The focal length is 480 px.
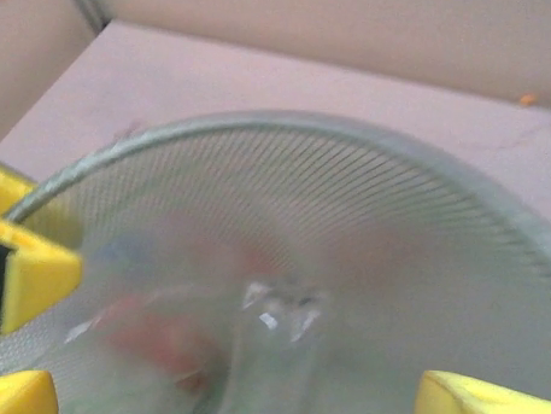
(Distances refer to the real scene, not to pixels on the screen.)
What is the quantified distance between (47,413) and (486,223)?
0.458 feet

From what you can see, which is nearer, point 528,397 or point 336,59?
point 528,397

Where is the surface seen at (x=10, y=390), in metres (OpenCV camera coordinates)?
(-0.045, 0.031, 0.075)

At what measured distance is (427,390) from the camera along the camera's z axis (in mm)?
90

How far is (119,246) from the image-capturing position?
0.783ft

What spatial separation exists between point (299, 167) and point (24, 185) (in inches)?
5.30

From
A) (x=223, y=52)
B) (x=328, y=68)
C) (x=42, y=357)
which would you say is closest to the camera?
(x=42, y=357)

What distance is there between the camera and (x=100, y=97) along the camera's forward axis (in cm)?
68.9

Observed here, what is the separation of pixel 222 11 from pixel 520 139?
16.20 inches

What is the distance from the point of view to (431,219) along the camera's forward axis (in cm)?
17.9

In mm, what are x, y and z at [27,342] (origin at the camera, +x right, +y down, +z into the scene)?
(-123, 67, 222)

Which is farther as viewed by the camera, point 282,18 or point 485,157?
point 282,18

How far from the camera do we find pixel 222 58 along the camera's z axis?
67.1 centimetres

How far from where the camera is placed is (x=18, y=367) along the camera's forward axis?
0.220 m

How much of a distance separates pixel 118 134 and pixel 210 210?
0.451 meters

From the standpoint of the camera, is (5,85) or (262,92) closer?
(262,92)

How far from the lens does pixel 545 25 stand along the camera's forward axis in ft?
1.515

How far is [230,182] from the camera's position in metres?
0.223

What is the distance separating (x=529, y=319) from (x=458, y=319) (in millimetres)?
28

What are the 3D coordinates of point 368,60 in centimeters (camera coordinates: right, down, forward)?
(11.2, -17.9, 60.1)

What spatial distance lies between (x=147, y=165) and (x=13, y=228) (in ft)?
0.213

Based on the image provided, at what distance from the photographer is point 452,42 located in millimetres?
523

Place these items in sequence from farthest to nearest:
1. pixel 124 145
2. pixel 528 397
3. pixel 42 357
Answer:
1. pixel 42 357
2. pixel 124 145
3. pixel 528 397
